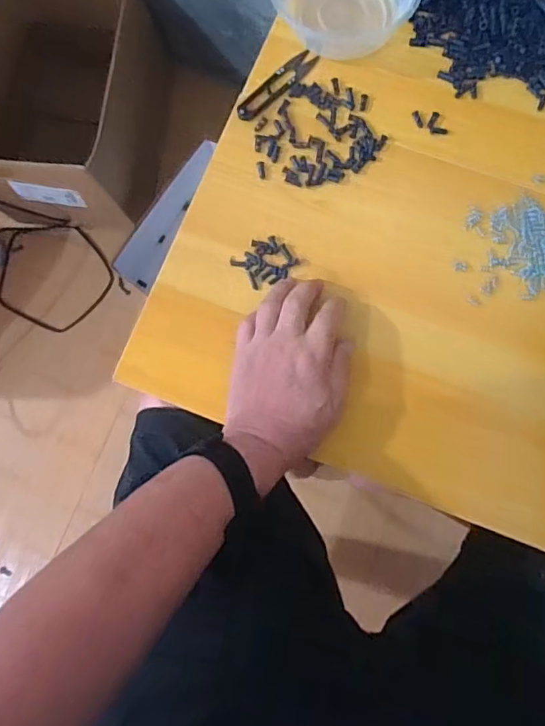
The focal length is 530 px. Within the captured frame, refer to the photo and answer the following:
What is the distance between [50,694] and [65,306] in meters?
0.831

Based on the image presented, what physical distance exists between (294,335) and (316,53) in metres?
0.294

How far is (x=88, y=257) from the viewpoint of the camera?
1.018 meters

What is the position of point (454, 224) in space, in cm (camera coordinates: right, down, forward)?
(16.8, -13.1, 46.3)

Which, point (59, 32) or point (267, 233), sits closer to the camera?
point (267, 233)

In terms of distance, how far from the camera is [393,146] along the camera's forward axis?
0.471m

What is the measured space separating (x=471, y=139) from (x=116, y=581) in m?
0.448

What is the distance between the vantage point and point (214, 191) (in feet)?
1.571

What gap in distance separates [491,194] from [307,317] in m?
0.210

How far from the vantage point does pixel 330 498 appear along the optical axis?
0.950m

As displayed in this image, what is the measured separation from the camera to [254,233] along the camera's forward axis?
0.478m

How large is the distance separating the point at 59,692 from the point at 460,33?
58.2cm

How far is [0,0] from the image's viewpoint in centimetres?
81.7

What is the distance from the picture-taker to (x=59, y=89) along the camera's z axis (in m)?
0.965

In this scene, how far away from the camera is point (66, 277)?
1.025 m

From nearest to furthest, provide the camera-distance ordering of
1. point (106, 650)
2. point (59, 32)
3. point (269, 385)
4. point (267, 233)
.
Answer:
1. point (106, 650)
2. point (269, 385)
3. point (267, 233)
4. point (59, 32)

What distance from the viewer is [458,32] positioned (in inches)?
18.30

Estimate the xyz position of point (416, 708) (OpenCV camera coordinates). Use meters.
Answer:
(0.117, 0.264, 0.471)

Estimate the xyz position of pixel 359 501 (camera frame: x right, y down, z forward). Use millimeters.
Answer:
(152, 222, 953)

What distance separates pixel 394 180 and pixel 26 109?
80.9 centimetres

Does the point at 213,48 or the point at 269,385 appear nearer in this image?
the point at 269,385

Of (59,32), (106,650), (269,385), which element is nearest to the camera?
(106,650)

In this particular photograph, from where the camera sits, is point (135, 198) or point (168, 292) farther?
point (135, 198)
